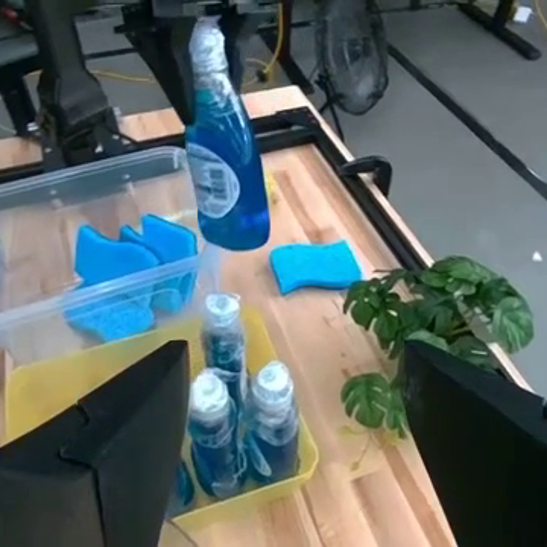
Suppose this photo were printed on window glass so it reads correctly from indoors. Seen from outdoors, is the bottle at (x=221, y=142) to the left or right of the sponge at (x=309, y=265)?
right

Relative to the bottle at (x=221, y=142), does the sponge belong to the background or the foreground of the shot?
the background

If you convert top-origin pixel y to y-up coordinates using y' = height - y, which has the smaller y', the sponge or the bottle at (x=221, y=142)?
the sponge

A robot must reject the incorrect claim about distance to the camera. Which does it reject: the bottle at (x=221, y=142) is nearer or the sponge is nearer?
the sponge is nearer

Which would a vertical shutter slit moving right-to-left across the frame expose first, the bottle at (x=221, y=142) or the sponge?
the sponge

